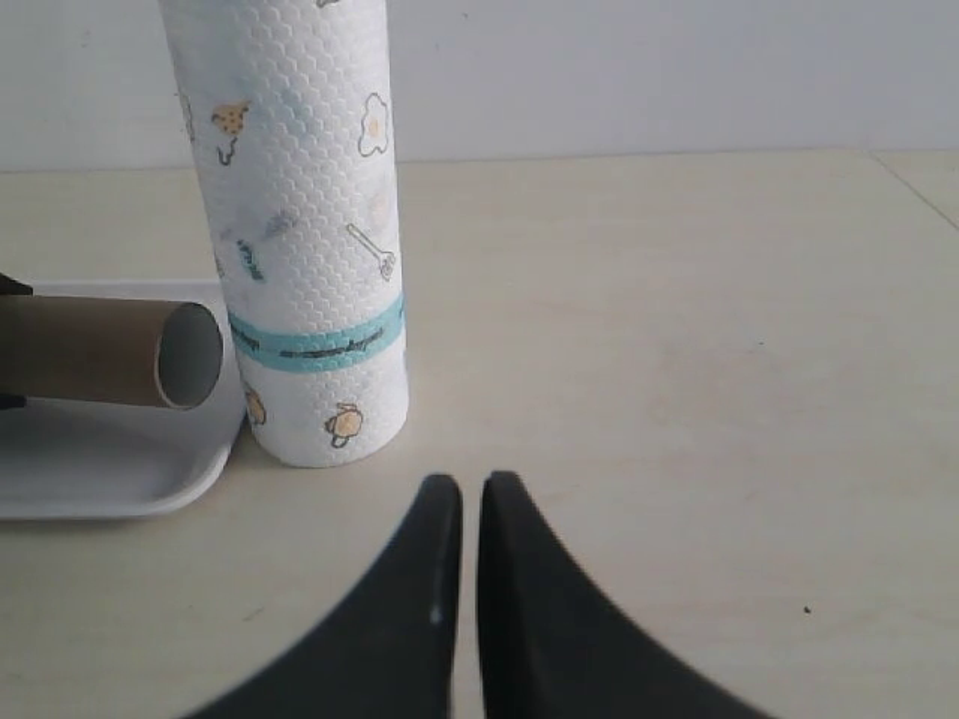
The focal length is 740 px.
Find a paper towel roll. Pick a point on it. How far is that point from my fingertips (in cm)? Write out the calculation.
Where the fingertips would meet: pixel (473, 524), depth: about 12.0 cm
Paper towel roll: pixel (280, 78), depth: about 26.3 cm
Ahead = object depth - fingertip depth = 26.3 - 12.0 = 14.3 cm
Right of the fingertips: about -6.9 cm
Down from the fingertips: about -12.1 cm
Straight-line distance = sqrt(ahead^2 + right^2 + down^2) = sqrt(14.3^2 + (-6.9)^2 + (-12.1)^2) = 20.0 cm
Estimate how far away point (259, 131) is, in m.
0.273
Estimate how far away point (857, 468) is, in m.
0.363
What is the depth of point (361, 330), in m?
0.334
